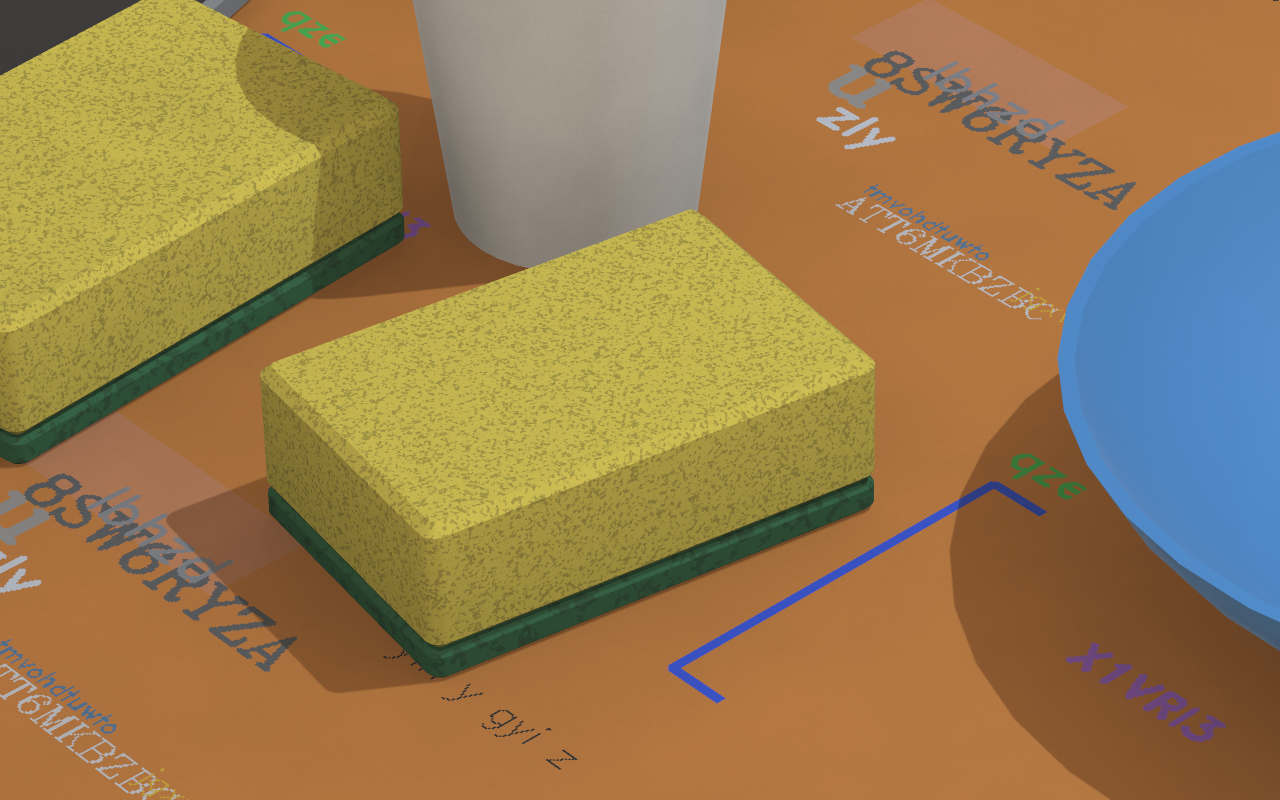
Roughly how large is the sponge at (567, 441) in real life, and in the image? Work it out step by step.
True size ≈ 10.5 cm
Endpoints: (298, 541), (848, 339)
Apparent size = √((848 − 298)² + (541 − 339)²) = 586 px
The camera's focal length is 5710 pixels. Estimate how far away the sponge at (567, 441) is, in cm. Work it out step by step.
Distance = focal length × true size / apparent size = 5710 × 10.5 / 586 = 102.3 cm
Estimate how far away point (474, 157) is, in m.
1.084
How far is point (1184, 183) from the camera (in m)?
1.043
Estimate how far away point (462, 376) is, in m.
1.009
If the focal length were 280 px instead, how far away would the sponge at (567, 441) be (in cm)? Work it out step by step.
Distance = focal length × true size / apparent size = 280 × 10.5 / 586 = 5.0 cm
